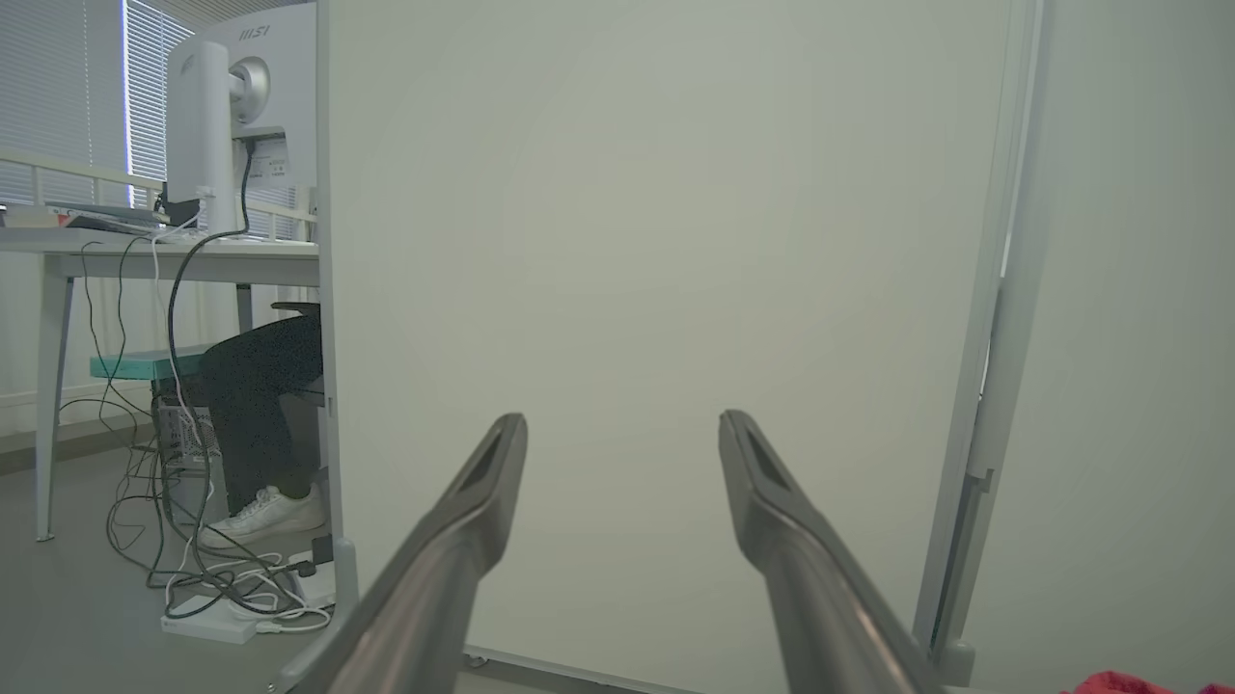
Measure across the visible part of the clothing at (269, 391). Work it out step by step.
Actual size ≈ 50.7 cm
Edges: (256, 328), (292, 498)
Size in pixels = √((292 - 256)² + (498 - 328)²) = 174 px
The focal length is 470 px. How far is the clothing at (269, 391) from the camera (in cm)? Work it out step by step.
Depth = focal length · actual size / size in pixels = 470 · 50.7 / 174 = 136.9 cm
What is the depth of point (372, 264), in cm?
77.8
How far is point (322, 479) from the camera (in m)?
1.52
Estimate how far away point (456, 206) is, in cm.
73.1
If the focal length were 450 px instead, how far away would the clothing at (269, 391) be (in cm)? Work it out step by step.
Depth = focal length · actual size / size in pixels = 450 · 50.7 / 174 = 131.1 cm
